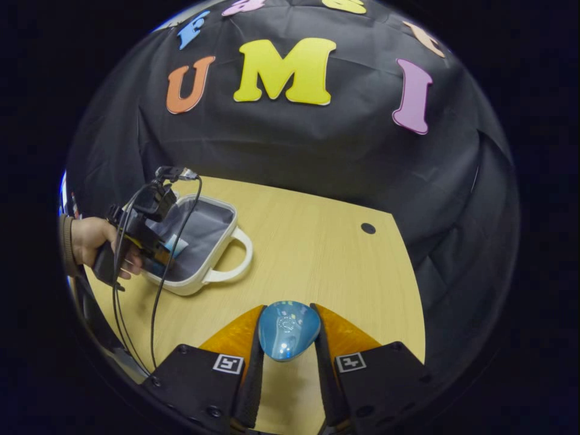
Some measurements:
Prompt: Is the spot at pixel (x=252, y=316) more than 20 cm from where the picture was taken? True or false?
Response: False

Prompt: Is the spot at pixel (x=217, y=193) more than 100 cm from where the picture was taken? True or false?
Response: False

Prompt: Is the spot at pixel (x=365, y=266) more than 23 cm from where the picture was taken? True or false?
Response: True

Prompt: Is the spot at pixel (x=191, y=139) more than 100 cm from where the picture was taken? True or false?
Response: False

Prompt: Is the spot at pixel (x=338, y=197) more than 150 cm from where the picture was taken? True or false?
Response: False

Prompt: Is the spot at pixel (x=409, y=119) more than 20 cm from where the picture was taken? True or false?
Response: True

